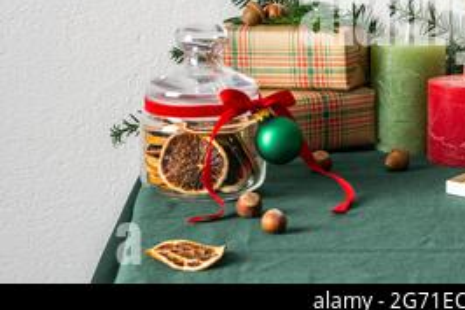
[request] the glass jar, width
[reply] Approx. 0.10 metres
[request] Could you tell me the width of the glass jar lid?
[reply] Approx. 0.08 metres
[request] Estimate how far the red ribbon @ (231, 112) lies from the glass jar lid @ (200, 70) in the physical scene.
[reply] Approx. 0.06 metres
